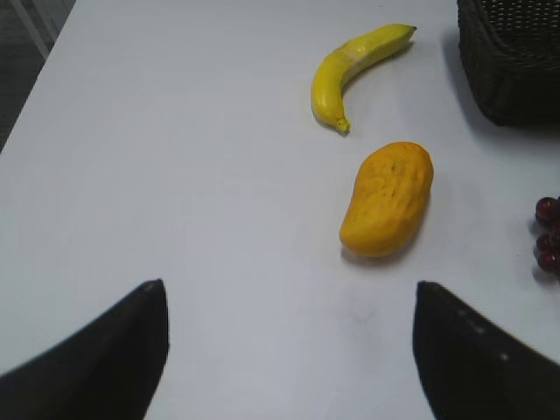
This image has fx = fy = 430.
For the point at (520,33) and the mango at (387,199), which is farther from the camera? The point at (520,33)
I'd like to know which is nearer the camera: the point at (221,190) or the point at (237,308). The point at (237,308)
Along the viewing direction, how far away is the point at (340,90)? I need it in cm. 45.1 cm
